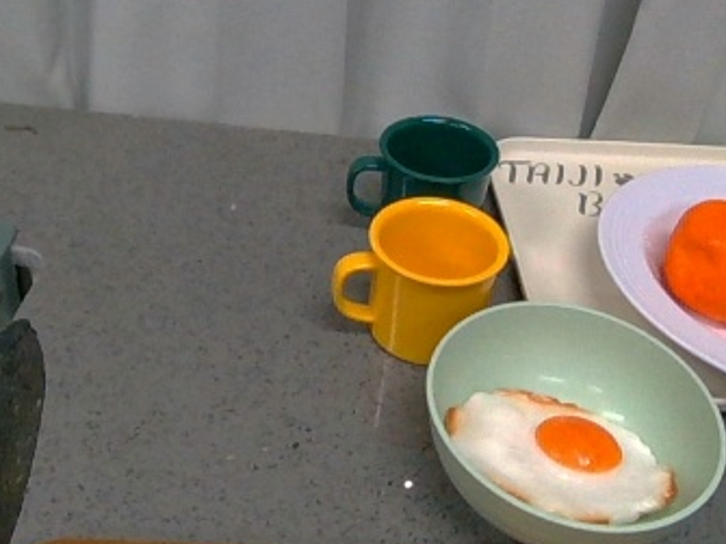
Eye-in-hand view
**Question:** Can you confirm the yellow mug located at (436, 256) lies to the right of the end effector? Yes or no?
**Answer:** Yes.

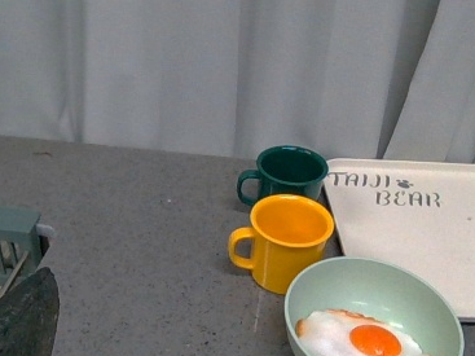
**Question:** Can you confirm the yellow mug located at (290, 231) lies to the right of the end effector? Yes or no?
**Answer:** Yes.

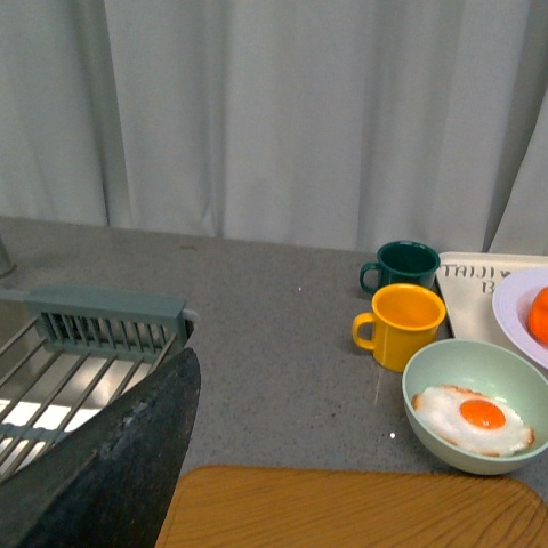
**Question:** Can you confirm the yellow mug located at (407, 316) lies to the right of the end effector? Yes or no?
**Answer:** Yes.

